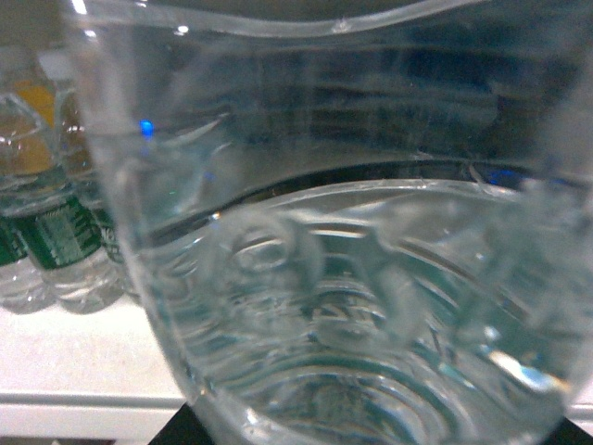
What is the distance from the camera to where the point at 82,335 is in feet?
1.08

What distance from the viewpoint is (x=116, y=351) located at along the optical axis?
310 mm

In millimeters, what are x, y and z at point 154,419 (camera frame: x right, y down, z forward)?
(-109, 139, 268)

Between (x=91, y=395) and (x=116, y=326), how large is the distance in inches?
2.64

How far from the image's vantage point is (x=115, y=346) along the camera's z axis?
12.40 inches

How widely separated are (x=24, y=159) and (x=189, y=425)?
0.28 meters

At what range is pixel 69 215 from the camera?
0.29 meters

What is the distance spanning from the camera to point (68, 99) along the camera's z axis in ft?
0.83

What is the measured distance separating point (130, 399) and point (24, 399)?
0.09 metres

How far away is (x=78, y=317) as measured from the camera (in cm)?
34.6

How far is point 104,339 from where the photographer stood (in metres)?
0.32

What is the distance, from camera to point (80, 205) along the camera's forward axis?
0.30m

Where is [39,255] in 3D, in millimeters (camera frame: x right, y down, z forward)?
(-216, 21, 301)

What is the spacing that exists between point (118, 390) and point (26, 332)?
0.13 m

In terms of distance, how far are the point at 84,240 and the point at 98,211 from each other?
4.7 centimetres

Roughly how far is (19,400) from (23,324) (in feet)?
0.28

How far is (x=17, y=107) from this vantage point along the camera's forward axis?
263 millimetres

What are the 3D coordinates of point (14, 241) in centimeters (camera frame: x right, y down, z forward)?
(-25.0, 1.1, 31.8)
